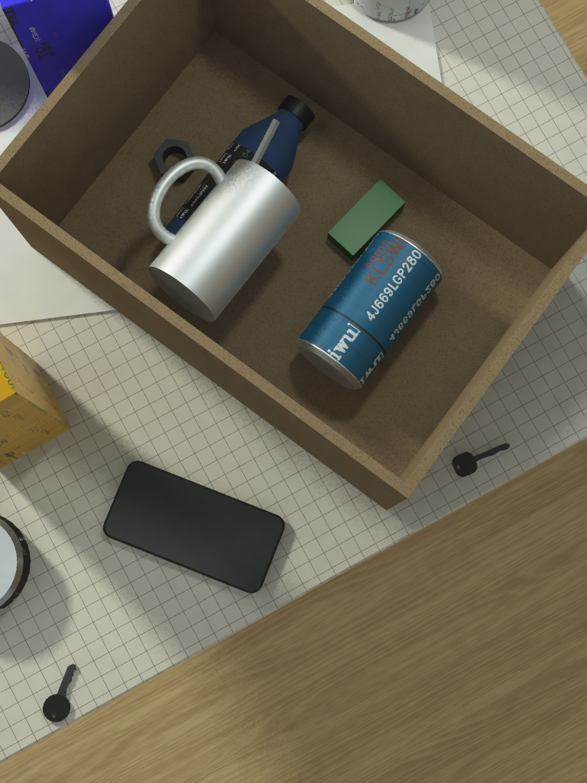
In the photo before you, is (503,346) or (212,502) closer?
(503,346)

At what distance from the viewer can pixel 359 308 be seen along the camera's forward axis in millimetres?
909

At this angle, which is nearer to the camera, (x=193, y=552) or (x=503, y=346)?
(x=503, y=346)

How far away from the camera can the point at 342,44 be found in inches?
34.07

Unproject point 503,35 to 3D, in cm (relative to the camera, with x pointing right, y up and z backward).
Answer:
(18.8, 31.9, -102.0)

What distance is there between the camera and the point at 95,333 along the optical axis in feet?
3.206

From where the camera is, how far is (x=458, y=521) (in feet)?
5.121

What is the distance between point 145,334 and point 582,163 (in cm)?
41.2

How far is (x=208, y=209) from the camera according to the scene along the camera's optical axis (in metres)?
0.877

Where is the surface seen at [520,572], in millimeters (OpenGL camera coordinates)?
(310, -246, -1551)

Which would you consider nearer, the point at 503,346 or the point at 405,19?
the point at 503,346

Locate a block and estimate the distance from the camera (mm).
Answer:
[365, 219], 970 mm

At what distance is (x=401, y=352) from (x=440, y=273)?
7.9cm

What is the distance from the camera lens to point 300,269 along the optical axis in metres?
0.981

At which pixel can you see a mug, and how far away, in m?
(219, 234), 0.866 m

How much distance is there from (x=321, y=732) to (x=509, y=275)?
78.6cm

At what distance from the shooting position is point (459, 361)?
97.0 cm

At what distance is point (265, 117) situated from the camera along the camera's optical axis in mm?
1002

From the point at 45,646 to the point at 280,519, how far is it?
21.9cm
